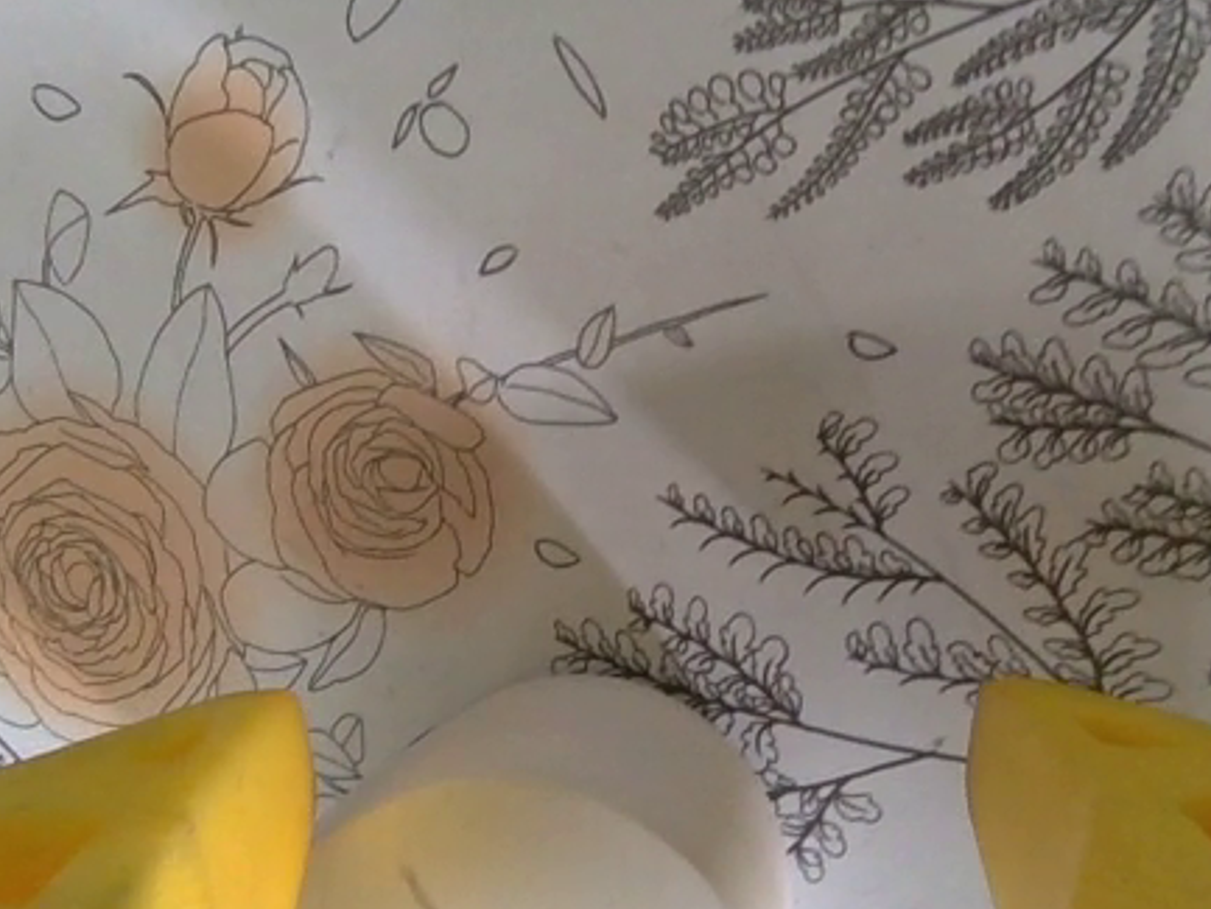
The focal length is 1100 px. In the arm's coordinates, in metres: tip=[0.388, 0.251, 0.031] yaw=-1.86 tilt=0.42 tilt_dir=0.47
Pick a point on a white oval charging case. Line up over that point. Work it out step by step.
White oval charging case: at (538, 860)
Going straight down, the gripper lands at: (642, 742)
Gap right in the image ≈ -0.005 m
Gap up in the image ≈ -0.005 m
Image right, in the arm's axes = (cos(yaw), sin(yaw)) = (cos(-1.86), sin(-1.86)) = (-0.285, -0.958)
Image up, in the arm's axes = (-sin(yaw), cos(yaw)) = (0.958, -0.285)
Move = gap right * image right + gap up * image up = -0.005 * (-0.285, -0.958) + (-0.005) * (0.958, -0.285) = (-0.003, 0.006) m
Goal = tip + move = (0.388, 0.251) + (-0.003, 0.006) = (0.385, 0.257) m
Length of the move = sqrt((-0.003)^2 + 0.006^2) = 0.007 m
Lined up to begin with (within 0.02 m)? 0.007 < 0.02, so yes
